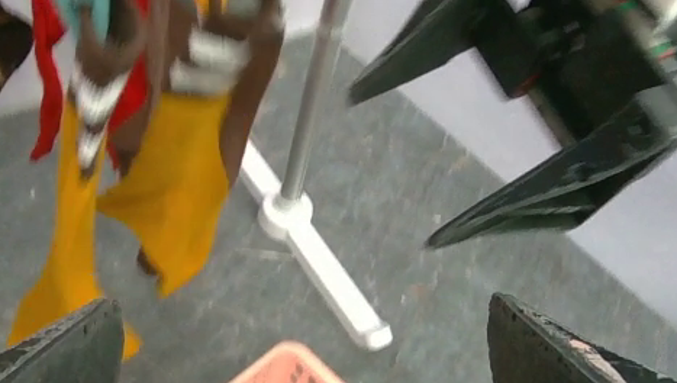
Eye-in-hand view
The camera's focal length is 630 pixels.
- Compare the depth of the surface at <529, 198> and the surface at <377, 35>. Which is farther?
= surface at <377, 35>
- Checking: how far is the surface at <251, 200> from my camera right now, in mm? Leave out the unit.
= 718
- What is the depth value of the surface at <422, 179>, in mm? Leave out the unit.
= 833
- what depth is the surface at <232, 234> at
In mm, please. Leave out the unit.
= 675
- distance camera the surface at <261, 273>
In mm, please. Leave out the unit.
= 651
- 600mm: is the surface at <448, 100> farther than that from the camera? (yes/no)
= Yes.
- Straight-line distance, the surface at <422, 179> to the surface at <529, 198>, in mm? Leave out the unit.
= 551
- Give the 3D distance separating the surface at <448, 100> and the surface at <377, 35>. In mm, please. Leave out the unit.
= 163
